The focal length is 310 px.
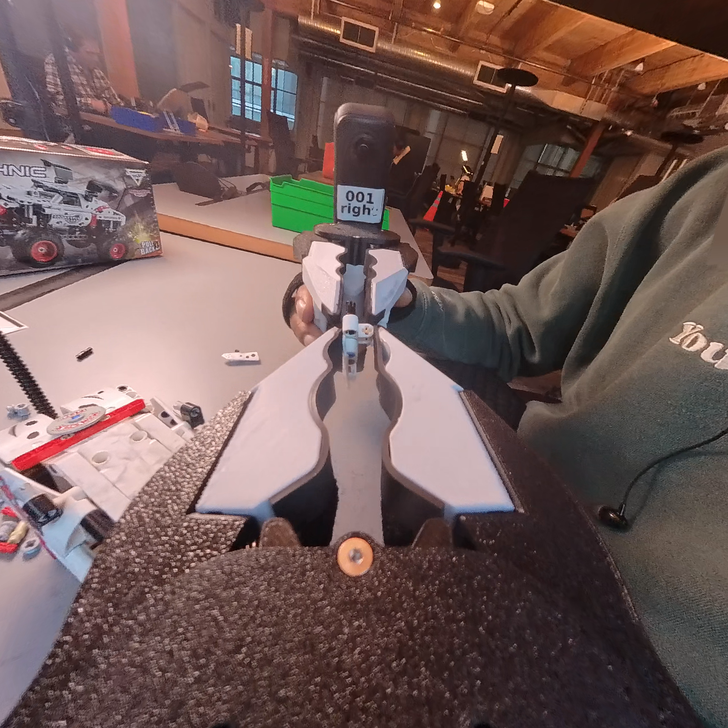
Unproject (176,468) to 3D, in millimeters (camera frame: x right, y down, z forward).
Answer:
(-44, 24, 72)

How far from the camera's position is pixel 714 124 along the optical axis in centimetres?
425.2

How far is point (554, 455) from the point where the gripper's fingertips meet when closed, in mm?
205

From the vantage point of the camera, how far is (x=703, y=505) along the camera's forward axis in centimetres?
16.2

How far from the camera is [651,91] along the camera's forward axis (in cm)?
457.3

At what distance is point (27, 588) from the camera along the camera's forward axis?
16.1cm

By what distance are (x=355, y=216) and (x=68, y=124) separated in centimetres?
156.0

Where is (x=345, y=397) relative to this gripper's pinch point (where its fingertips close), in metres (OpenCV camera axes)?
(-0.021, 0.052, 0.190)

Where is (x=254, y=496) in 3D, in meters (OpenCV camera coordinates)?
(-0.023, 0.028, 0.066)

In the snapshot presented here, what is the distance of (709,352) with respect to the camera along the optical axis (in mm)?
181

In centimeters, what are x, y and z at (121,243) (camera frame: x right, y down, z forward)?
(-37.9, -18.8, 47.7)

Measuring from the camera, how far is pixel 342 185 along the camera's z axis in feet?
0.81

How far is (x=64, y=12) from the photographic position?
87.40 inches

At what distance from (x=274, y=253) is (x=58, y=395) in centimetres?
48.4

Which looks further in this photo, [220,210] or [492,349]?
[220,210]

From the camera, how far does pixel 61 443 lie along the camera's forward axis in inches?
5.72

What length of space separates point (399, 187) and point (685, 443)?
4098 mm

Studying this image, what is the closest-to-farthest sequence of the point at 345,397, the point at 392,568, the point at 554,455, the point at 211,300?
the point at 392,568 < the point at 554,455 < the point at 345,397 < the point at 211,300

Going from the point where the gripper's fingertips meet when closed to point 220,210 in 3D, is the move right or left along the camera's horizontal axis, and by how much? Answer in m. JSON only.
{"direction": "left", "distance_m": 0.361}

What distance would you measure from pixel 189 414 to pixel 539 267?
0.41 metres

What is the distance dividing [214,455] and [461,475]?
2.33 inches

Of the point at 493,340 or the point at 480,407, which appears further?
the point at 493,340

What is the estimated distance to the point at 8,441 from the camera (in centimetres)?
14.9

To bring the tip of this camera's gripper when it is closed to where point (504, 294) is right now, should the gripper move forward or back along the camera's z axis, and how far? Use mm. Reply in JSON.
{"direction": "forward", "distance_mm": 257}

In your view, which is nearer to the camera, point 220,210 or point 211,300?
point 211,300

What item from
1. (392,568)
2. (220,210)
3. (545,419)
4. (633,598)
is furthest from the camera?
(220,210)

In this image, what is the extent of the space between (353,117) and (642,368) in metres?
0.26
